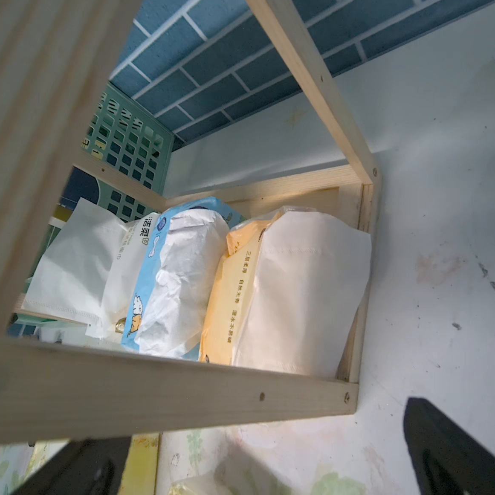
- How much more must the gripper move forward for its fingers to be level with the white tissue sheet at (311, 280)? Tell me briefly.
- 3.8 in along the approach axis.
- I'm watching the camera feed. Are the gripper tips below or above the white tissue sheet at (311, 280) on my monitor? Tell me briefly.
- In the picture, the gripper tips are below the white tissue sheet at (311, 280).
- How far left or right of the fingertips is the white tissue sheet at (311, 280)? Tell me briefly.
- Close to 1.3 in right.
